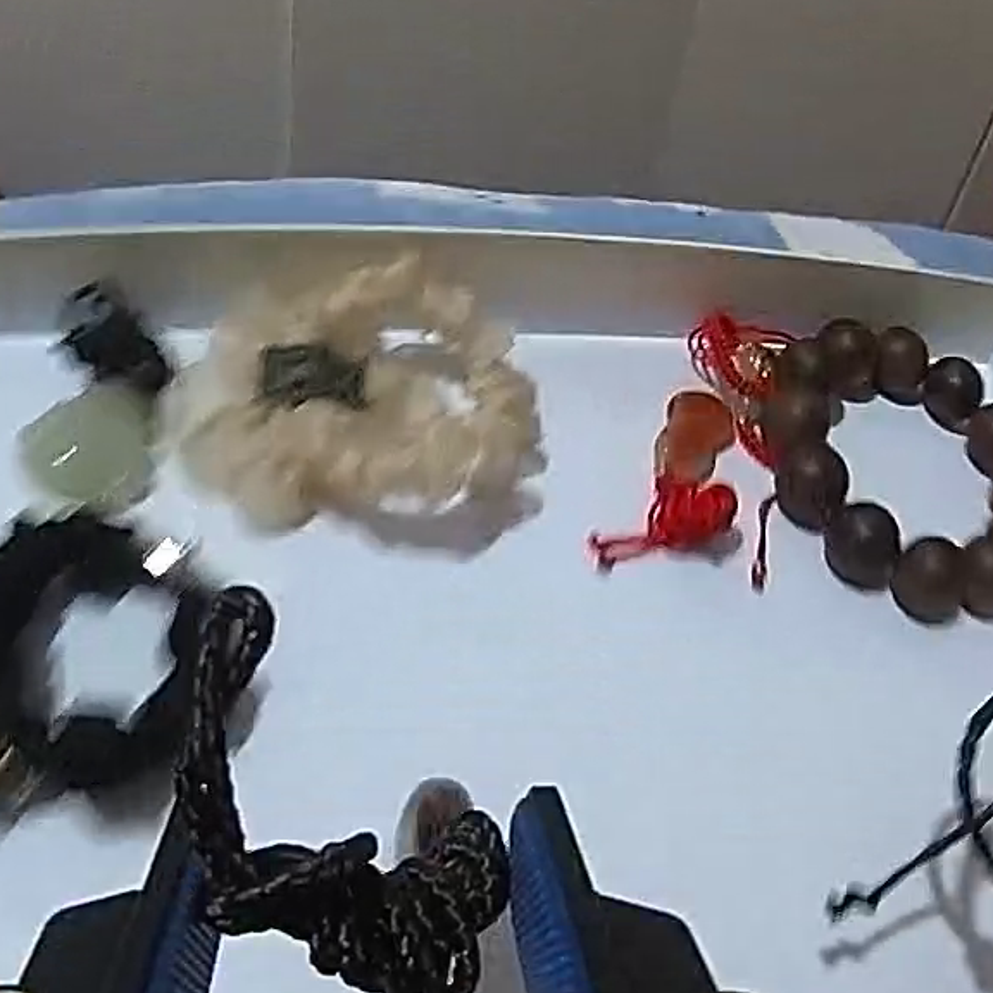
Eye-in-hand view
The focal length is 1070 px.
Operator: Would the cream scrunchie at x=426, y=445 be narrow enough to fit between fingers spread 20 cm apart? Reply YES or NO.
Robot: YES.
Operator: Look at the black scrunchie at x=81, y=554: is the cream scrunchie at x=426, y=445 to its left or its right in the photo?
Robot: Right.
